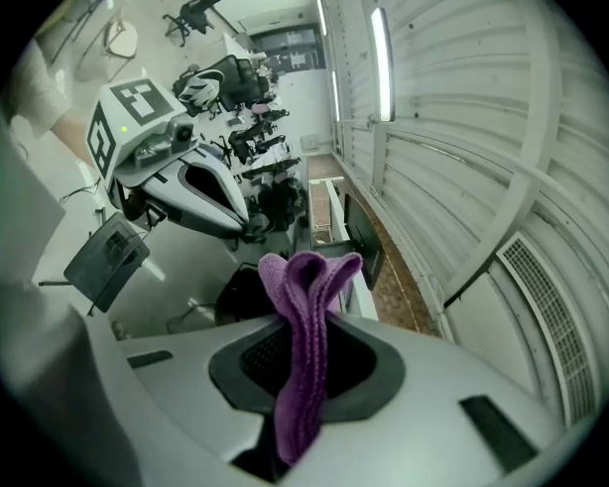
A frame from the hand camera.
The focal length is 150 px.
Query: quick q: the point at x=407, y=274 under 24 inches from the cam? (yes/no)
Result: No.
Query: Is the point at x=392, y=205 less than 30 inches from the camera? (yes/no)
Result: No.
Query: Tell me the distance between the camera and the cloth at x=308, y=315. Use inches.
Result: 3.4 inches, roughly.
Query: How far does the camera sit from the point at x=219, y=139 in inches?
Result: 91.0 inches.
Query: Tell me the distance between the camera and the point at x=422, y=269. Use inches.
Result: Roughly 42.5 inches from the viewpoint.
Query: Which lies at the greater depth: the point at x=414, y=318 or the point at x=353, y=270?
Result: It's the point at x=414, y=318.
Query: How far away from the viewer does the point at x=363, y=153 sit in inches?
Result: About 109.8 inches.
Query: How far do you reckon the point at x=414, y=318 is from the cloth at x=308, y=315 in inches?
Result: Roughly 51.8 inches in a straight line.
